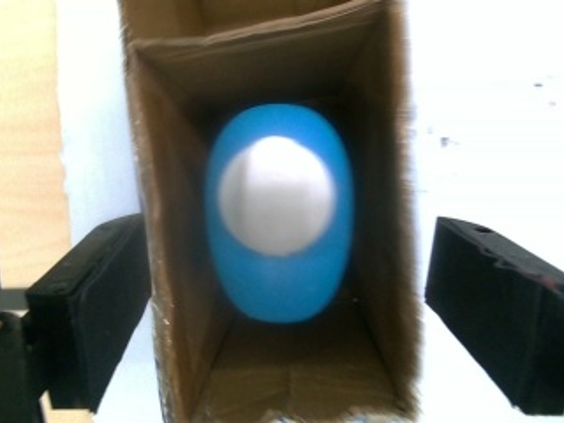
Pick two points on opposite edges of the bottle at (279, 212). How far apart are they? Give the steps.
True size ≈ 7.8 cm
Endpoints: (279, 104), (279, 321)
Size in the image = 321 - 104 = 217 px
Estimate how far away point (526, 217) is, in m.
0.283
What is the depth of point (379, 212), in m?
0.159
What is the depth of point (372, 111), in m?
0.162
